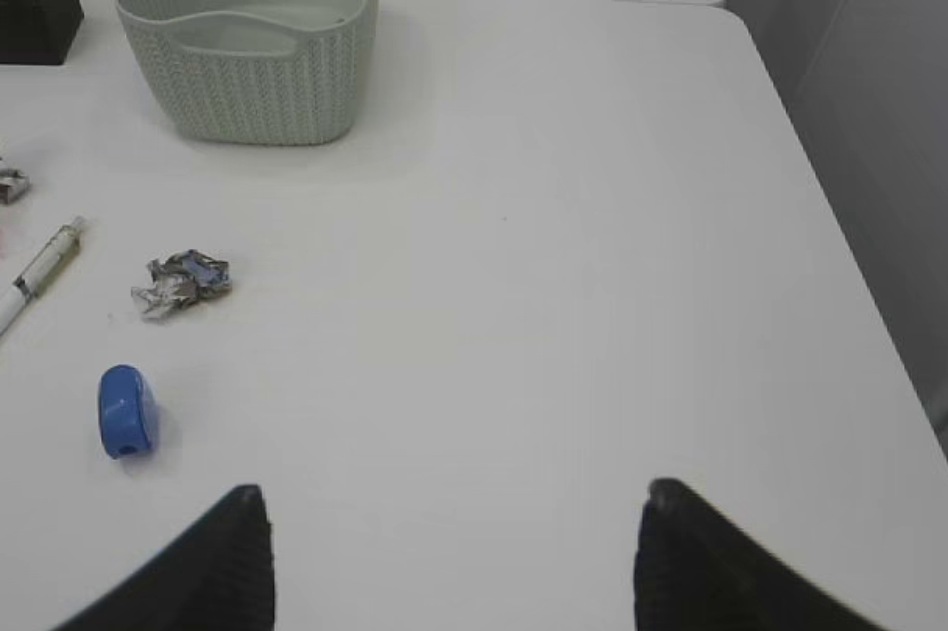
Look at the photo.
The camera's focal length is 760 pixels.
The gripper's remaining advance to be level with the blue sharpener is 20.9 cm.
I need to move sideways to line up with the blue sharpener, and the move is 14.5 cm left.
